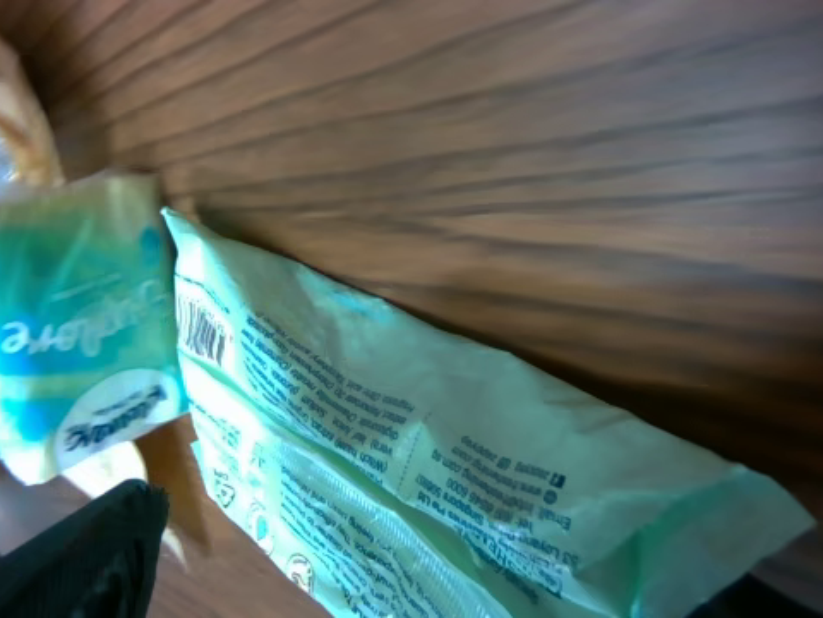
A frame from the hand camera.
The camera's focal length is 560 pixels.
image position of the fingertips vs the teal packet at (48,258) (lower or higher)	lower
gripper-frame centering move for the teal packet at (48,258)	left 7.5cm, up 2.8cm
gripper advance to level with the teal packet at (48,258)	4.8cm
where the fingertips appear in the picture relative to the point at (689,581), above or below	above
